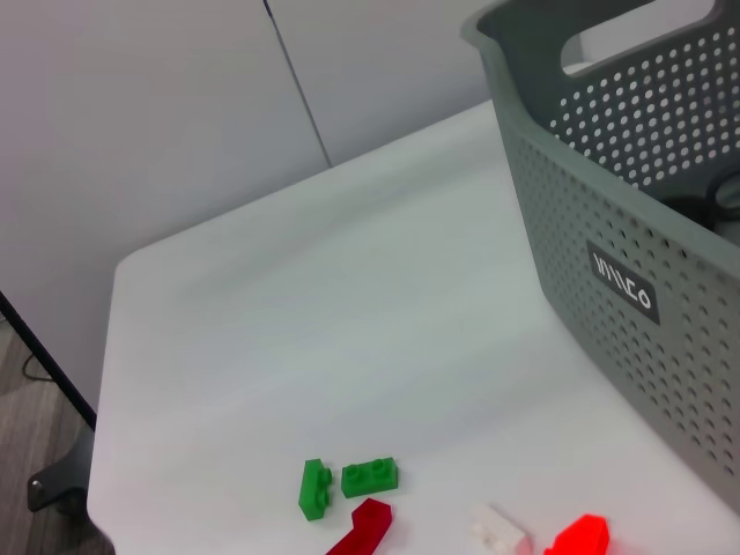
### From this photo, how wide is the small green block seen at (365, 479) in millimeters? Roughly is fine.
18mm

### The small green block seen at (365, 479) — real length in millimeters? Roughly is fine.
33mm

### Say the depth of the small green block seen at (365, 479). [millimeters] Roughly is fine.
399mm

